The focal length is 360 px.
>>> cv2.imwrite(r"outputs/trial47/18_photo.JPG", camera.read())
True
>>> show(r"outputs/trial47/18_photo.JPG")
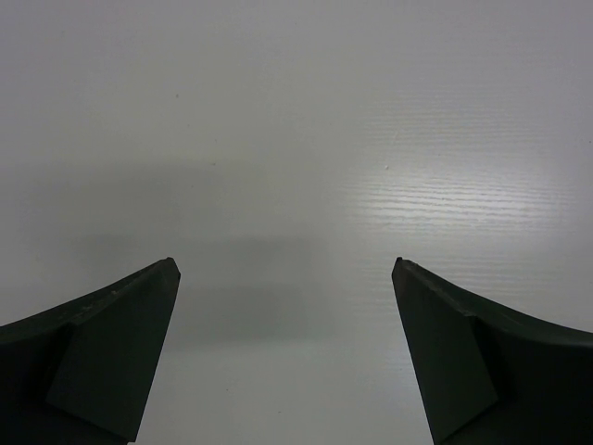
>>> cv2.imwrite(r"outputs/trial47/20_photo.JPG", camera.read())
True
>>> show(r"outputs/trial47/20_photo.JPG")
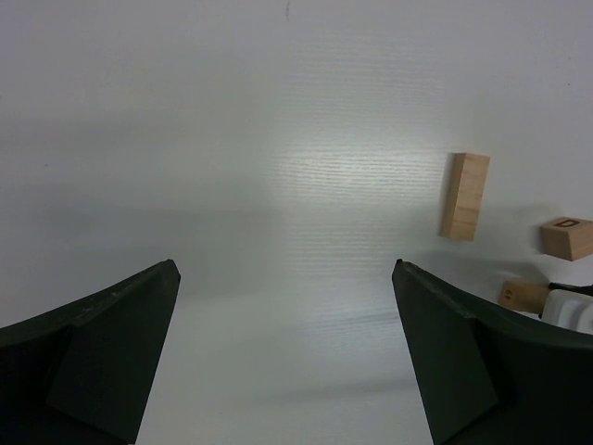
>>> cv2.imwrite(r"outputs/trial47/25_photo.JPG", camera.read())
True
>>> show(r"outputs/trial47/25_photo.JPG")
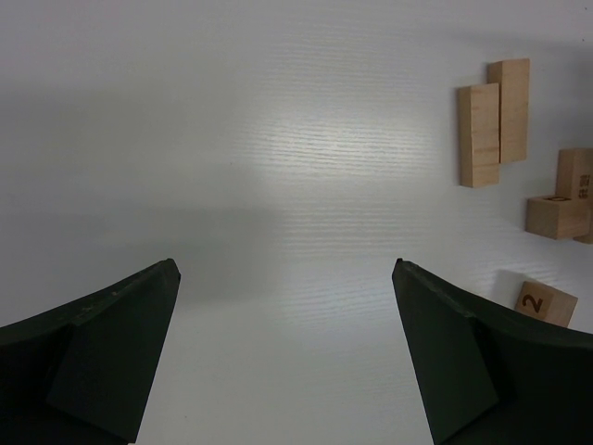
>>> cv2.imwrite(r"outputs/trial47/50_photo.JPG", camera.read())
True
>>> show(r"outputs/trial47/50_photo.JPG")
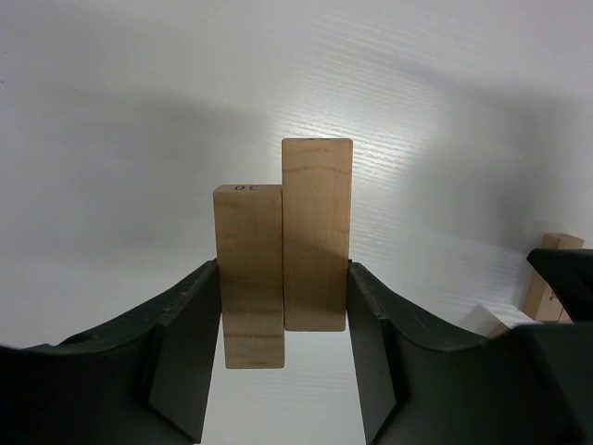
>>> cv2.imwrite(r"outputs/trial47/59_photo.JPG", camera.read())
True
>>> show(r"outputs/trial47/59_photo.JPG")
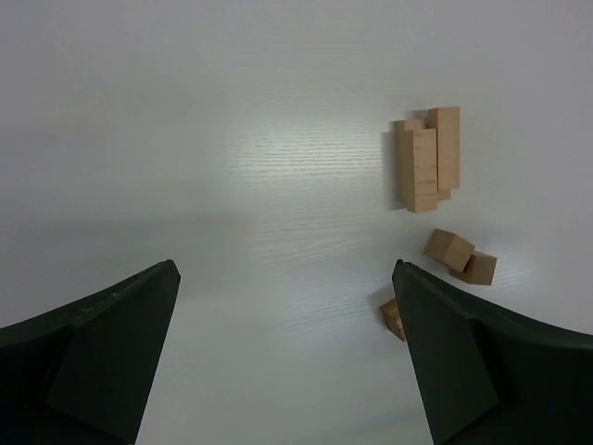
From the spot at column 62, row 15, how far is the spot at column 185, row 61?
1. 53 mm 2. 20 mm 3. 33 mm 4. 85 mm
4.
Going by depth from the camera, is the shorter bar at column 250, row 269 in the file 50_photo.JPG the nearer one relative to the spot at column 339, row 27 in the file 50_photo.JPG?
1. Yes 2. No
1.
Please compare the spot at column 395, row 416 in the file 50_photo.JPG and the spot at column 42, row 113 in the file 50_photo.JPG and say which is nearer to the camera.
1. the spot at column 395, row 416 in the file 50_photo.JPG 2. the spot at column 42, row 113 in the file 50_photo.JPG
1.
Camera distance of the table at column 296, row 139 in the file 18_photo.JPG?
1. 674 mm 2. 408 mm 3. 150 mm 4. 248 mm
4.
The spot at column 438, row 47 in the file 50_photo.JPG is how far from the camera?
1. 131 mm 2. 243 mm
2.
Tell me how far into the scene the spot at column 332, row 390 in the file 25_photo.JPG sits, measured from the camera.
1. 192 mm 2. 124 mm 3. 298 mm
3.
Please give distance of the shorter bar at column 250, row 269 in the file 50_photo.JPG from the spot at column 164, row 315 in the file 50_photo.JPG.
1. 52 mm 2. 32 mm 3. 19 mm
1.
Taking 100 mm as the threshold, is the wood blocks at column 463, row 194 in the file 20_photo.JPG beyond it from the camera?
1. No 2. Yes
2.
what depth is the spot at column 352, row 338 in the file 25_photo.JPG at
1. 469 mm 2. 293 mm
2.
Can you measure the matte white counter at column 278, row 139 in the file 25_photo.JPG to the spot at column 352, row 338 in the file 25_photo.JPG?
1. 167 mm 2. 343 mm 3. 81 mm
1.
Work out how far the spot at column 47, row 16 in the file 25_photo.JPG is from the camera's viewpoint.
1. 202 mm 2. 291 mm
1.
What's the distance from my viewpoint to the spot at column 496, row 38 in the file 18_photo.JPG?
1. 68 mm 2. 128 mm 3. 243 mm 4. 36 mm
3.
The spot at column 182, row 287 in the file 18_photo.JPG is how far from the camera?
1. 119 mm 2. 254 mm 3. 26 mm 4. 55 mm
2.
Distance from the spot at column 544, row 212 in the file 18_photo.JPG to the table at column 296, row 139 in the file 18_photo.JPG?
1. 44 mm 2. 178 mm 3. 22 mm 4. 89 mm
2.
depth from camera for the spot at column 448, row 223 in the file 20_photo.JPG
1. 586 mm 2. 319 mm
2.
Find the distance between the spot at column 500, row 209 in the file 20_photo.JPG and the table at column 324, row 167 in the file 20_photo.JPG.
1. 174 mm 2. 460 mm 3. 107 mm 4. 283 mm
1.
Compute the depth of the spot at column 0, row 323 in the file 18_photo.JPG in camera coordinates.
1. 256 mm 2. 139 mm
1.
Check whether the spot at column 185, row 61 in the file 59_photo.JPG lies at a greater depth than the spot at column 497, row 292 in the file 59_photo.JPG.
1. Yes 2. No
2.
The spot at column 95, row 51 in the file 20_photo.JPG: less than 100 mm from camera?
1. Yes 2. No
2.
